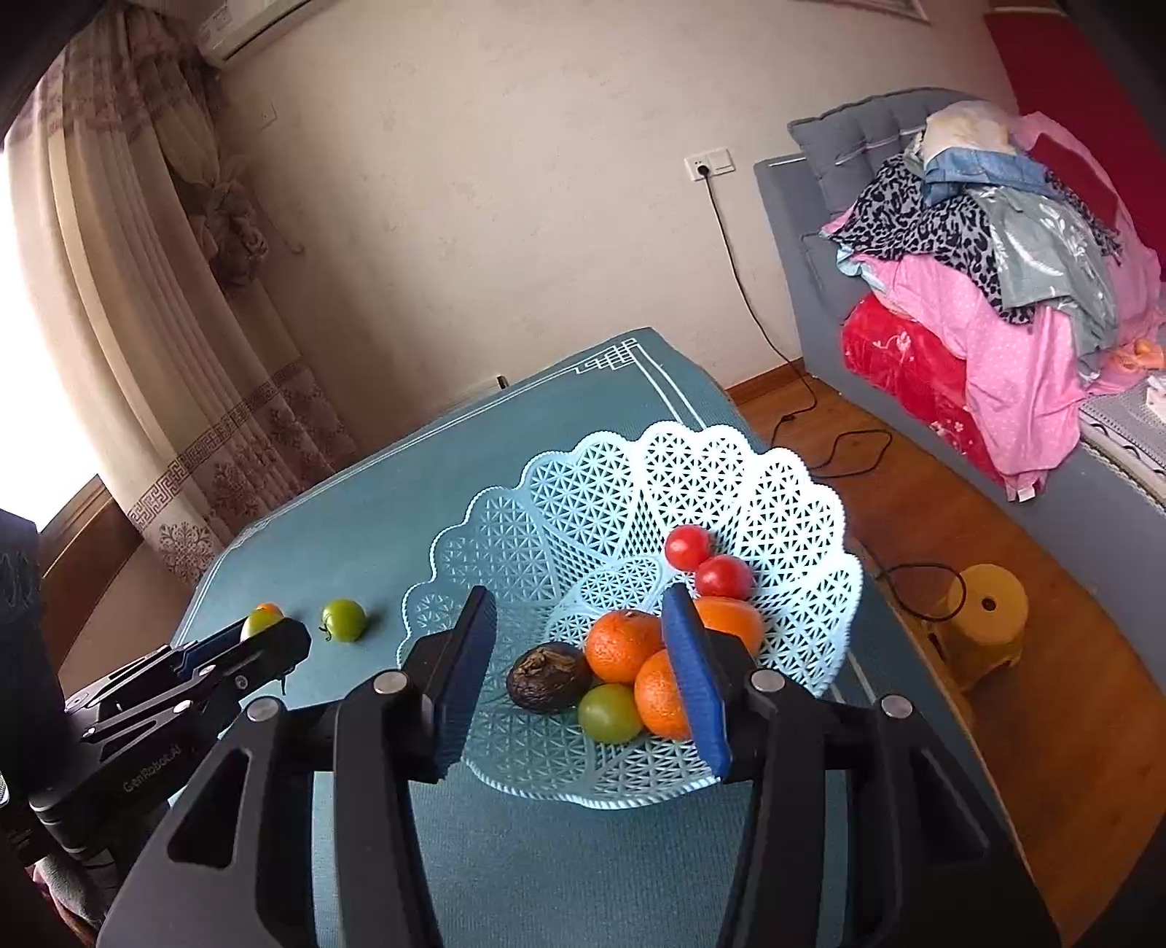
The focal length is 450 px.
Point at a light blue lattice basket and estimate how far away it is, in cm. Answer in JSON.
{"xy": [565, 548], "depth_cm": 27.7}
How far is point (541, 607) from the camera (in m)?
0.256
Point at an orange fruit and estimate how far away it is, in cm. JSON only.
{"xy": [625, 636], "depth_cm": 18.4}
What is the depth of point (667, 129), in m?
1.134
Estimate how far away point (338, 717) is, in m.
0.063
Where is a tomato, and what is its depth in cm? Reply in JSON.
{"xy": [690, 545], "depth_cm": 23.2}
